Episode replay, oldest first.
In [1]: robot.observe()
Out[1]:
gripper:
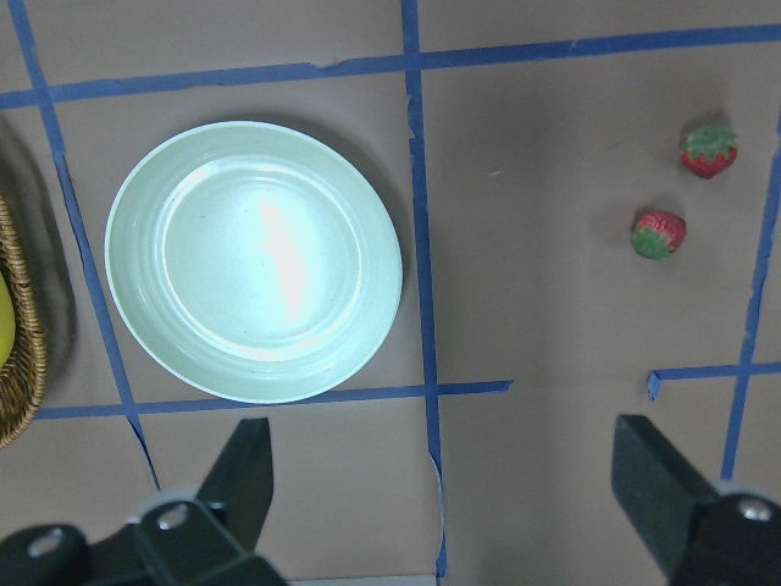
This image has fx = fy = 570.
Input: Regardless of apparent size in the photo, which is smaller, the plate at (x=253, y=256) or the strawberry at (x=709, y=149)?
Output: strawberry
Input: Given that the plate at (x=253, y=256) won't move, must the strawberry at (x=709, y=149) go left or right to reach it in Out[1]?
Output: left
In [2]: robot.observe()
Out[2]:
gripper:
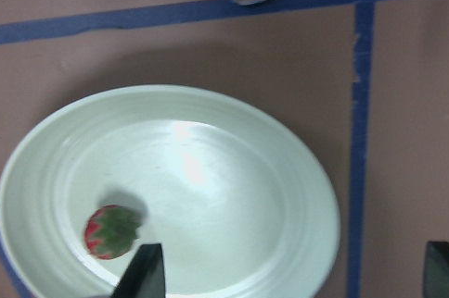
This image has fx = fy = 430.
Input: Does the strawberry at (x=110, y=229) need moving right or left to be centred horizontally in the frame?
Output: right
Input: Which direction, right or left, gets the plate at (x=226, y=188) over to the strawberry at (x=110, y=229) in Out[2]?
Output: left
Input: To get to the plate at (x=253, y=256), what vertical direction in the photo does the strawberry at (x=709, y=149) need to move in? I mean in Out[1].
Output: down
